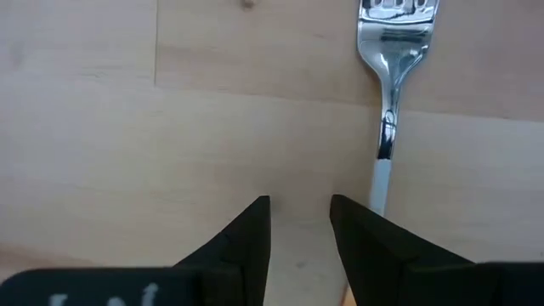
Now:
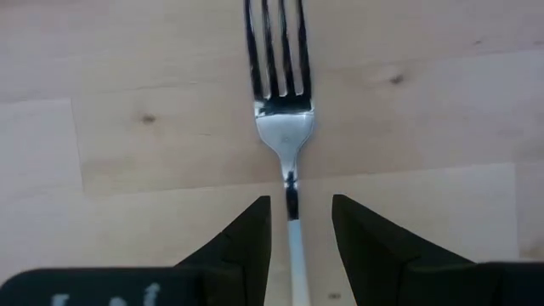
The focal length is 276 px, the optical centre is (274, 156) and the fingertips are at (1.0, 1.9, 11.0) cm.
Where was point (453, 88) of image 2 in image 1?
out of view
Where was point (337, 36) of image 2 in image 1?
out of view
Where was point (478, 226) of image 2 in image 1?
out of view
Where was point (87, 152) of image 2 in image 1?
[168, 35]
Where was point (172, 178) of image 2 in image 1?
[258, 84]
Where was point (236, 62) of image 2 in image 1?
out of view
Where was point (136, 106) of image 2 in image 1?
out of view
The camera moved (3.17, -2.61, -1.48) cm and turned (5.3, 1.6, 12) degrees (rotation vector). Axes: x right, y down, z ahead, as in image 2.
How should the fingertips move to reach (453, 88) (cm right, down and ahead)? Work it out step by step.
Same point in image 1: out of view, so can't triangulate
Depth ≈ 11.4 cm
Right of the camera = (x − centre x) × depth ÷ focal length = (453 − 274) × 11.4 ÷ 276 = 7.4 cm
Down from the camera = (y − centre y) × depth ÷ focal length = (88 − 156) × 11.4 ÷ 276 = -2.8 cm
Offset = (right, down, depth) − fingertips = (7.4, -2.8, 11.4) − (1.0, 1.9, 11.0) = (6.4, -4.7, 0.4) cm
Between the fingers? no
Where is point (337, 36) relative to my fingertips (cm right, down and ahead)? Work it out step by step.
Same point in image 1: out of view, so can't triangulate
Depth ≈ 11.4 cm
Right of the camera = (x − centre x) × depth ÷ focal length = (337 − 274) × 11.4 ÷ 276 = 2.6 cm
Down from the camera = (y − centre y) × depth ÷ focal length = (36 − 156) × 11.4 ÷ 276 = -5.0 cm
Offset = (right, down, depth) − fingertips = (2.6, -5.0, 11.4) − (1.0, 1.9, 11.0) = (1.6, -6.9, 0.4) cm
Between the fingers? no
